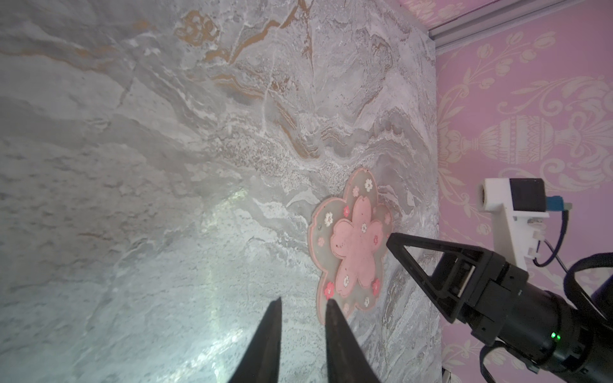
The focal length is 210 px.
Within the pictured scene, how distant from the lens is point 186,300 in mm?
121

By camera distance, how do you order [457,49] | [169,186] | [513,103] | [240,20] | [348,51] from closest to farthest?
[169,186], [240,20], [348,51], [513,103], [457,49]

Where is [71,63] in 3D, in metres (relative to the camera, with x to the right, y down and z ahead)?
(-0.096, -0.048, 0.088)

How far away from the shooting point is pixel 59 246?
88 mm

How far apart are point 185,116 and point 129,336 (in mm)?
107

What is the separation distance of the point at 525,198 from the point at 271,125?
243 millimetres

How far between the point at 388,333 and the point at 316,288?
0.591ft

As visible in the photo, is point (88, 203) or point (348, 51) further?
point (348, 51)

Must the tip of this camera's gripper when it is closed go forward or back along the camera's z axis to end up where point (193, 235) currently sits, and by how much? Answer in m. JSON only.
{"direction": "forward", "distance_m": 0.028}

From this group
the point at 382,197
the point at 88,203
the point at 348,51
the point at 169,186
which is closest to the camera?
the point at 88,203

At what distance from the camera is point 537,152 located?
1.221 feet

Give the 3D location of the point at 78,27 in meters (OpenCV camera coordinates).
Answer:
(-0.094, -0.062, 0.089)

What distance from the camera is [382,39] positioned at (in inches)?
10.34

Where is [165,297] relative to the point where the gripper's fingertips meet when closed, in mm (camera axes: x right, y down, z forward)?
(-73, 4, 20)

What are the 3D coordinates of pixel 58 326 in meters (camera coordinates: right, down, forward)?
(-0.101, 0.053, 0.088)

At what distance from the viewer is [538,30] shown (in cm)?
34.6

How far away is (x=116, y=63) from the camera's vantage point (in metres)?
0.098

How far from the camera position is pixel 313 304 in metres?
0.190

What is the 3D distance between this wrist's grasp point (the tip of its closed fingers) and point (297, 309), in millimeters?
93

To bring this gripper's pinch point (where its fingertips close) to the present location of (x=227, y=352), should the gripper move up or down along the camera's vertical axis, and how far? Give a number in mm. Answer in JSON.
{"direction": "down", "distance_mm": 48}

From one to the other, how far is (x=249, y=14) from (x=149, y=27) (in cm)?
6.4

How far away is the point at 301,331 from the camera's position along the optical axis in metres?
0.181

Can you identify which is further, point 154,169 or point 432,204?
point 432,204

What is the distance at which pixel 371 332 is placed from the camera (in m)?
0.265

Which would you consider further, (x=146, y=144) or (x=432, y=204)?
(x=432, y=204)

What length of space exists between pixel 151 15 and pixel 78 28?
30 mm

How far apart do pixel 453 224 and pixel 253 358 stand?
54.7 centimetres
